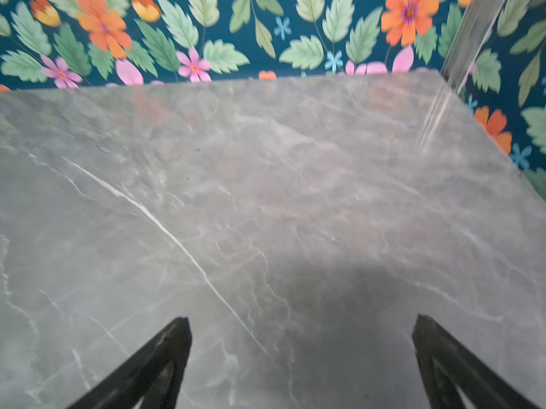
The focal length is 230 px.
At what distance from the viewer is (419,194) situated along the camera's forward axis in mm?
230

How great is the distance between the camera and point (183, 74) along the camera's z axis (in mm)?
420

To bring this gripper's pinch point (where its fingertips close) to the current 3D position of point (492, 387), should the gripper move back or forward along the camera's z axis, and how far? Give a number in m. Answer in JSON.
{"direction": "back", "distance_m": 0.039}

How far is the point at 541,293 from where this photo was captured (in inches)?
6.34

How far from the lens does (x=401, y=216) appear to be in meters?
0.22

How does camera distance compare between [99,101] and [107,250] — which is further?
[99,101]

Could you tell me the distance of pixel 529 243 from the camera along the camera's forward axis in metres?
0.18

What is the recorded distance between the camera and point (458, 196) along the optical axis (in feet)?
0.73

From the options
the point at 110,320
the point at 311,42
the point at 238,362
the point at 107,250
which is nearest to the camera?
the point at 238,362

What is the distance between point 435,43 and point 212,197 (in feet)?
1.36

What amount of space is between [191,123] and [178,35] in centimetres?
14.3

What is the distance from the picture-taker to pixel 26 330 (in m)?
0.20

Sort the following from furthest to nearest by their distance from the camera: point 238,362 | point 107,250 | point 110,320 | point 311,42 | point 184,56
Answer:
point 184,56 → point 311,42 → point 107,250 → point 110,320 → point 238,362

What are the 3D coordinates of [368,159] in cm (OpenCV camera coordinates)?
(11.8, -5.1, 26.8)

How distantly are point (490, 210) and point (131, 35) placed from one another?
0.54 m

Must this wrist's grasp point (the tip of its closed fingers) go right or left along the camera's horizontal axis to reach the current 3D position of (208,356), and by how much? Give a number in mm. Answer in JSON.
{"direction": "left", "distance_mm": 56}

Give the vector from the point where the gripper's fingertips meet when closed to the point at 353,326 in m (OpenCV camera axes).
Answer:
(0.051, 0.038, 0.075)

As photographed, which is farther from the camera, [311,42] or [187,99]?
[187,99]

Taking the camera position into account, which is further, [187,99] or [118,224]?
[187,99]

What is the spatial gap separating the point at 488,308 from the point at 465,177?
0.14m

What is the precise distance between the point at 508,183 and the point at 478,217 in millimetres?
70

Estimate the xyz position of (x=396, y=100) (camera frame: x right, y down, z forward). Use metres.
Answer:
(0.197, -0.154, 0.340)

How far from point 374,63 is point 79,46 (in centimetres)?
49.1

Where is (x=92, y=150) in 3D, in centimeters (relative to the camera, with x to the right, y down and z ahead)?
(-24.2, -6.9, 33.9)

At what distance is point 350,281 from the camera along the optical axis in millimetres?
189

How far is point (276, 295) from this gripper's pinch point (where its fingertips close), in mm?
98

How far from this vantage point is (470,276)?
17.6 cm
